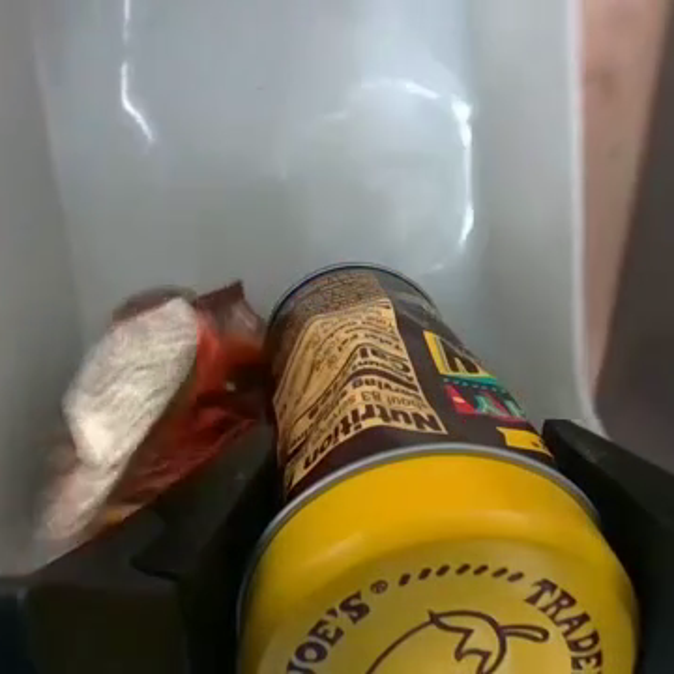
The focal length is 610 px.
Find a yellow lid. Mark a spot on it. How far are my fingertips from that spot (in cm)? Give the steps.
Where the fingertips would meet: at (408, 449), depth: about 11.0 cm
Yellow lid: at (440, 570), depth: about 6.1 cm
Ahead = object depth - fingertip depth = 6.1 - 11.0 = -4.9 cm
Right of the fingertips: about -0.1 cm
Down from the fingertips: about 0.4 cm
Total distance = sqrt(ahead^2 + right^2 + down^2) = sqrt((-4.9)^2 + (-0.1)^2 + 0.4^2) = 4.9 cm
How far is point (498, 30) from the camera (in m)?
0.17
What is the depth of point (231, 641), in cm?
7.7
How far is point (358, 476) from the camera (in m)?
0.07
